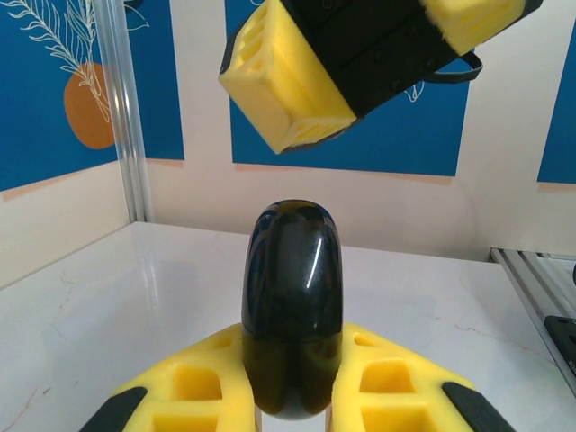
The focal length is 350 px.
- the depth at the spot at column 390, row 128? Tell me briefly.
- Looks like 60.8 cm.
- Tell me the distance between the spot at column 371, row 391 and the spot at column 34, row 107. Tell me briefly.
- Around 68.5 cm.
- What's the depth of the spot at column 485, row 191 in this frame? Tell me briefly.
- 59.8 cm or so.
